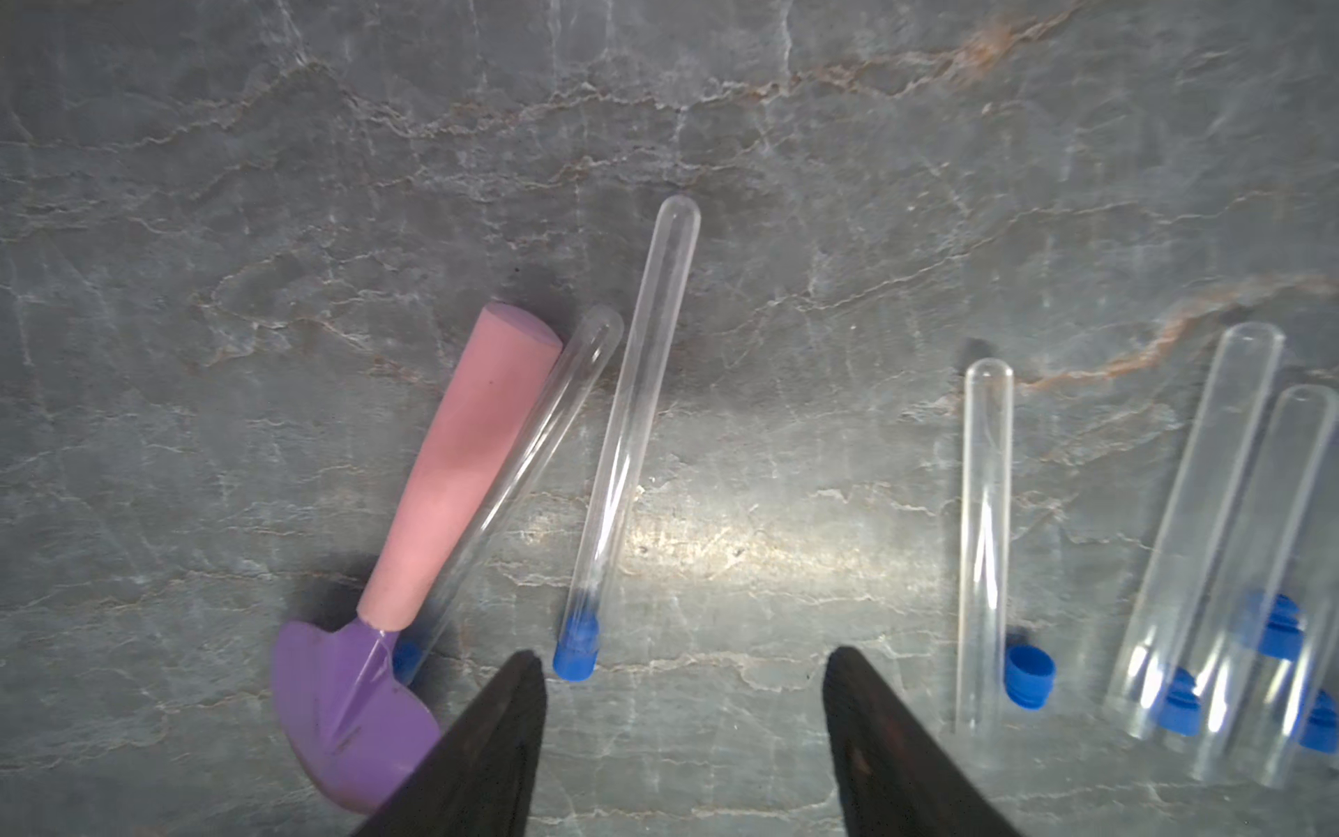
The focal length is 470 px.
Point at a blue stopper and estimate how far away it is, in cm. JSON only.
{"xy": [1029, 667], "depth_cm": 17.7}
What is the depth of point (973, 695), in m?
0.191
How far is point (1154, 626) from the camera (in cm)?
18.5
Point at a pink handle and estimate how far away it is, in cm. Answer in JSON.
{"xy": [513, 347], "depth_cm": 13.4}
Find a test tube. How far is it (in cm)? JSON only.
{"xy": [681, 219], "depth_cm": 14.7}
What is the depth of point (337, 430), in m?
0.162
